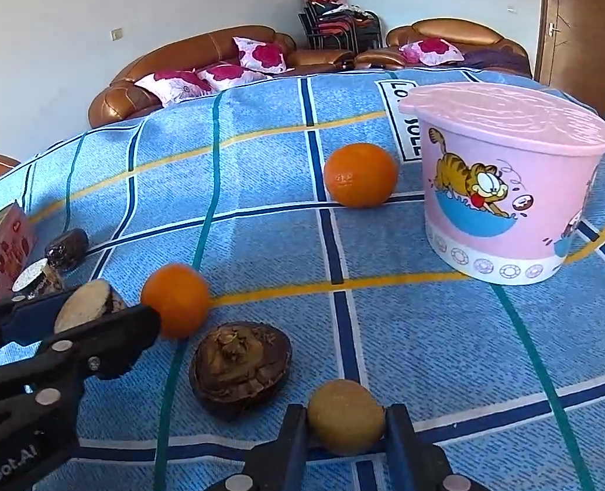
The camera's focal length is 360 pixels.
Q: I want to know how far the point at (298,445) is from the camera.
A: 8.9 centimetres
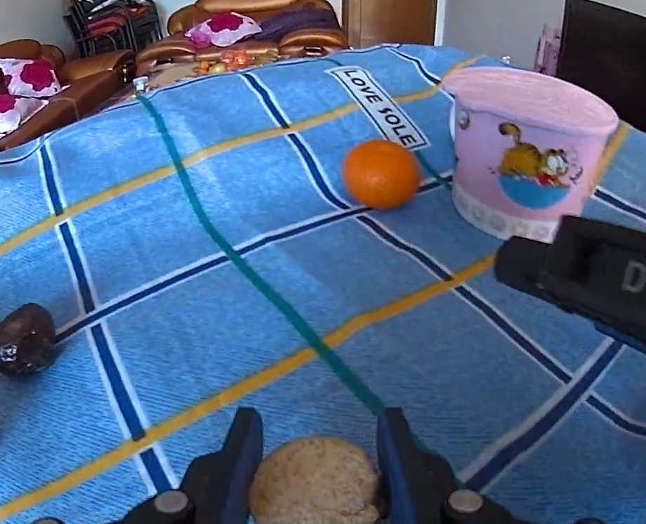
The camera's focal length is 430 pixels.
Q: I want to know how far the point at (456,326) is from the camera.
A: 18.1 centimetres
